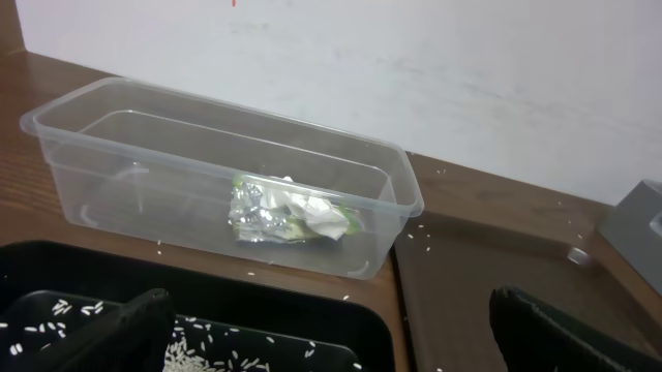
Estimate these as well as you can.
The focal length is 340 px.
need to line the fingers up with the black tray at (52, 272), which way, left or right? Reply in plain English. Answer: From what I can see, left.
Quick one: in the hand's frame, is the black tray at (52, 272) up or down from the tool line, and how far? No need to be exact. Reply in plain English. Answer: Shift 0.09 metres down.
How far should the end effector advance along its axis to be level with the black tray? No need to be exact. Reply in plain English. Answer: The black tray: 0.11 metres.
